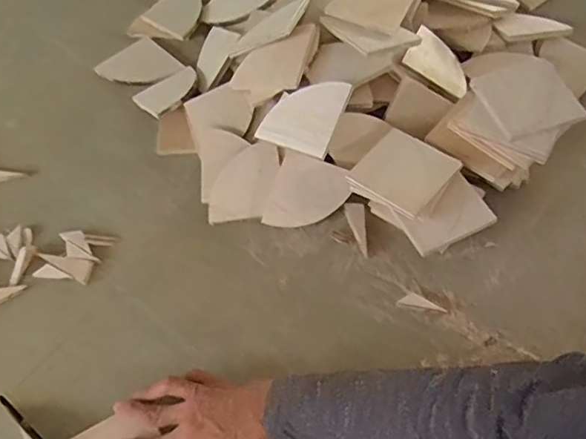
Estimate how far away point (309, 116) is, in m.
0.72
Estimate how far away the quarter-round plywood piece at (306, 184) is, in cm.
73.0
